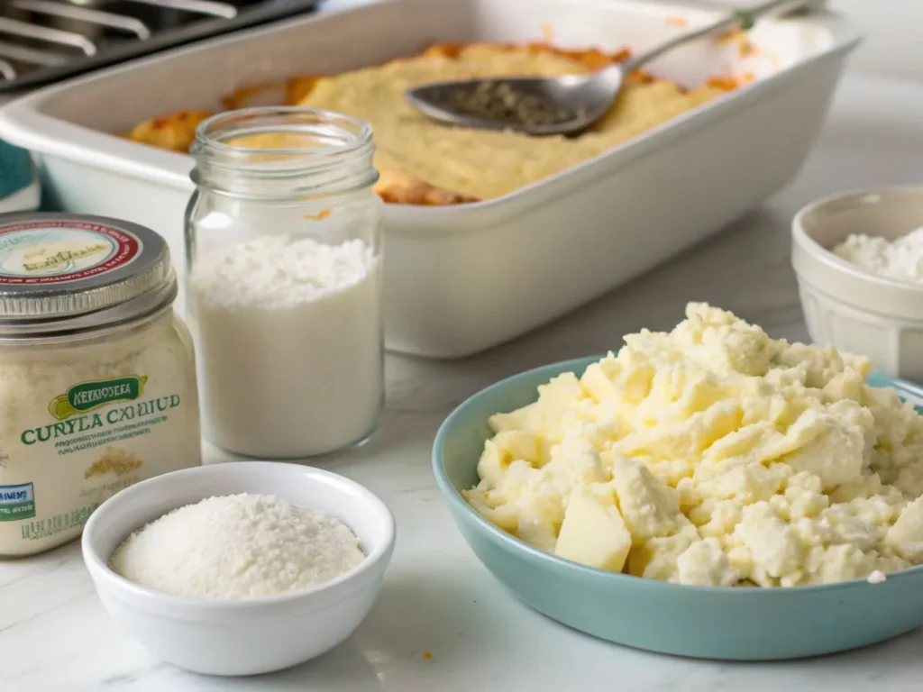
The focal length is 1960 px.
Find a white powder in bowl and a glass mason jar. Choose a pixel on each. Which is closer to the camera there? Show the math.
White powder in bowl: at (237, 549), depth ≈ 60.8 cm
Glass mason jar: at (285, 281), depth ≈ 72.5 cm
Compare the depths: 60.8 < 72.5
Closer to the camera: white powder in bowl
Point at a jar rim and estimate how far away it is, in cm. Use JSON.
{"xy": [252, 113], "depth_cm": 75.1}
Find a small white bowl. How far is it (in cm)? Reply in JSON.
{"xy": [240, 619], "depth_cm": 58.3}
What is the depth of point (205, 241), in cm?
73.6
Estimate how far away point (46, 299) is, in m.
0.646
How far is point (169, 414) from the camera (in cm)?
68.4
